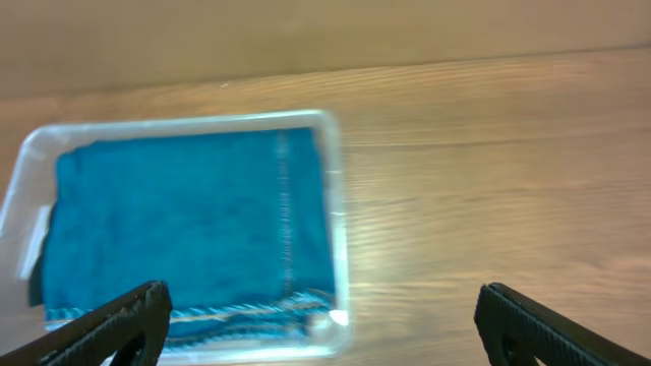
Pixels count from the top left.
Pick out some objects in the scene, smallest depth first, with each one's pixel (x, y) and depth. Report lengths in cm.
- blue folded cloth: [234, 224]; 37.3 cm
- white plastic tray: [30, 197]; 39.1 cm

